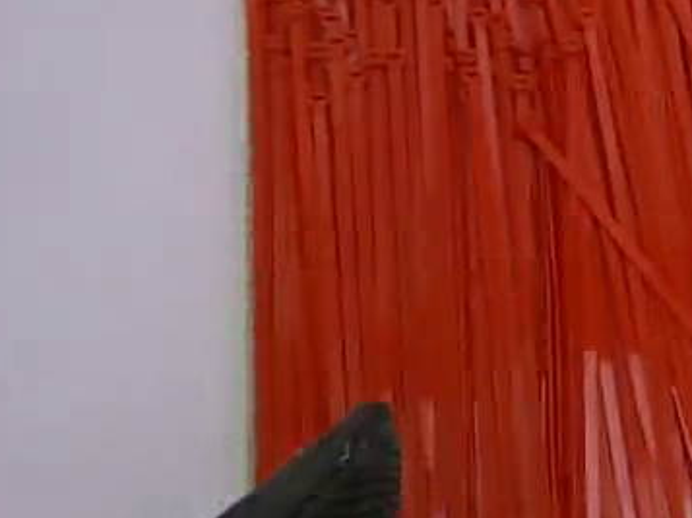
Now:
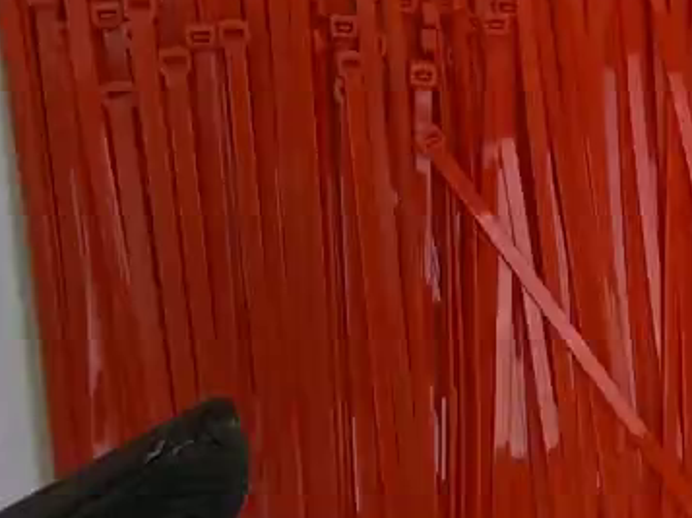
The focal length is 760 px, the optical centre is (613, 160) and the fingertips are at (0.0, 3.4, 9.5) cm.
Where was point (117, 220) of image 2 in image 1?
[314, 171]
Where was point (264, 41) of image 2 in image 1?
[413, 64]
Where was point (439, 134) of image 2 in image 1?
[533, 116]
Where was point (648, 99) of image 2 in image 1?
[688, 95]
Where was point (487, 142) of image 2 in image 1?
[569, 123]
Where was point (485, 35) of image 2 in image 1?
[564, 56]
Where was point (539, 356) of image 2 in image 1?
[617, 277]
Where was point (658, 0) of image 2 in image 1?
[689, 34]
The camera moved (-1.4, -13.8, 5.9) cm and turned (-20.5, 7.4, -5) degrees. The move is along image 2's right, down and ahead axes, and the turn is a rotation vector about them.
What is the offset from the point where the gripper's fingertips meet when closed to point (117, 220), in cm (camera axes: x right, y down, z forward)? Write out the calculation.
In image 1: (314, 171)
Lens distortion: small
Without the rotation = (314, 171) rotated by (20.5, -7.4, 5) degrees = (180, -156)
Parallax in y = -156 - 220 = -376 px
Pixels from centre = -156 - 160 = -316 px
Depth = (focal length * move down - pixels from centre * move ahead) / parallax = (760 * (-13.8) - (-316) * 5.9) / (-376) = (-10488 - (-1864.4)) / (-376) = -8623.6 / (-376) = 22.9 cm
Right of the camera: about -15.1 cm
Down from the camera: about 1.8 cm
Offset = (right, down, depth) - fingertips = (-15.1, 1.8, 22.9) - (0.0, 3.4, 9.5) = (-15.1, -1.6, 13.4) cm
Between the fingers? no
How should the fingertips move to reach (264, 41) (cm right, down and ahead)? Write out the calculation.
In image 1: (413, 64)
Lens distortion: small
Without the rotation = (413, 64) rotated by (20.5, -7.4, 5) degrees = (293, -278)
Parallax in y = -278 - 41 = -319 px
Pixels from centre = -278 - 160 = -438 px
Depth = (focal length * move down - pixels from centre * move ahead) / parallax = (760 * (-13.8) - (-438) * 5.9) / (-319) = (-10488 - (-2584.2)) / (-319) = -7903.8 / (-319) = 24.8 cm
Right of the camera = (x - centre x) * depth / focal length = (264 - 613) * 24.8 / 760 = -11.4 cm
Down from the camera = (y - centre y) * depth / focal length = (41 - 160) * 24.8 / 760 = -3.9 cm
Offset = (right, down, depth) - fingertips = (-11.4, -3.9, 24.8) - (0.0, 3.4, 9.5) = (-11.4, -7.3, 15.3) cm
Between the fingers? no
